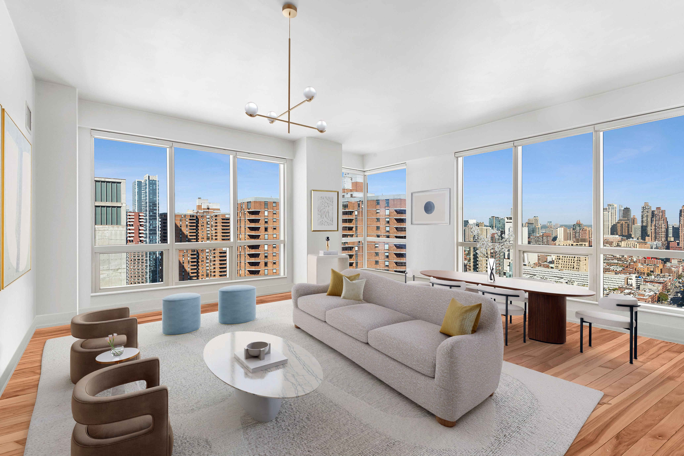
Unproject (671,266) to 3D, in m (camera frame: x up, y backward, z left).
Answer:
(-0.47, -3.83, -3.97)

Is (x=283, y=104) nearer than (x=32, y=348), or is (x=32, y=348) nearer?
(x=32, y=348)

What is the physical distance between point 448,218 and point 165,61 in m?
5.05

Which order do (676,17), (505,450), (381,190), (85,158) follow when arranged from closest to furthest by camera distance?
(505,450) < (676,17) < (85,158) < (381,190)

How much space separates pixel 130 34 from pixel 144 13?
418 mm

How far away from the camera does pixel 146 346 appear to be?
348 cm

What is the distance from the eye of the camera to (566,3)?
246cm

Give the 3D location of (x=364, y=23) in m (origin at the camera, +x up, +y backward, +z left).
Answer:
(1.76, -2.72, -0.19)

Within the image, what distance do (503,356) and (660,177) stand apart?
125 inches

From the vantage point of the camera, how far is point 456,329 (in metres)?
2.36

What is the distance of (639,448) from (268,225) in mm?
5719

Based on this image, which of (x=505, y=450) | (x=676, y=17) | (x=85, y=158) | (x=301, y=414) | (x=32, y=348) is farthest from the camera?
(x=85, y=158)

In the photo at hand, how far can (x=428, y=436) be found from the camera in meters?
1.98

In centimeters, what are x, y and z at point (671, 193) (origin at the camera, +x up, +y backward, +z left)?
(41, -383, -397)

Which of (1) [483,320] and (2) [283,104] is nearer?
(1) [483,320]

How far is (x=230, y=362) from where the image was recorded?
7.24ft

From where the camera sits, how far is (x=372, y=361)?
8.78 ft

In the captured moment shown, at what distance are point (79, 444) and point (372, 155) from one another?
7165 millimetres

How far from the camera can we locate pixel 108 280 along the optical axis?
15.9 feet

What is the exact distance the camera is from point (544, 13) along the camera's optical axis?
256cm

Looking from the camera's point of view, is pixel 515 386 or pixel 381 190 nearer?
pixel 515 386

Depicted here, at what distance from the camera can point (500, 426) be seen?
6.86 feet

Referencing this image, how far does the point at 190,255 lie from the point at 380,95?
4.10 meters
